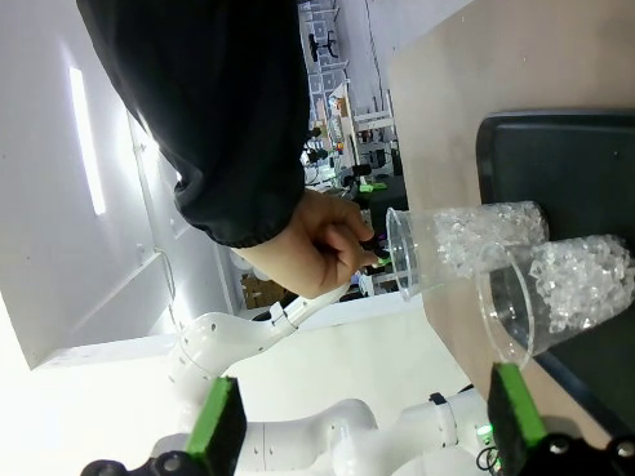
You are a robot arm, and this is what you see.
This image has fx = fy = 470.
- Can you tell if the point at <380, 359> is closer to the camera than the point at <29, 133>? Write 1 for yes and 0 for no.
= 1
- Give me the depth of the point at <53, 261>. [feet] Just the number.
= 8
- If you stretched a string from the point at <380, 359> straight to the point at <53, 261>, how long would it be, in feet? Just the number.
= 6
